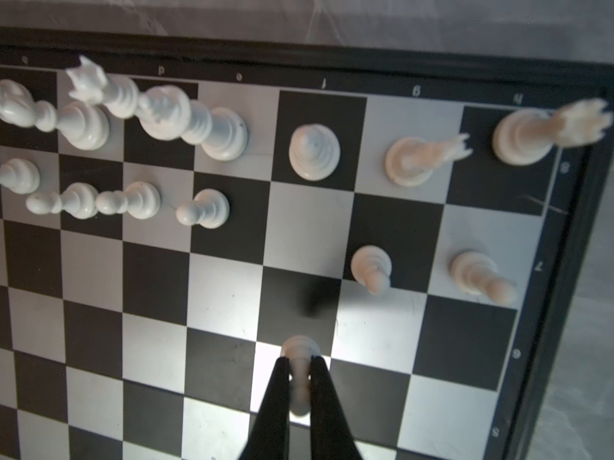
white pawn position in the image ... x=299, y=375
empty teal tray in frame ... false
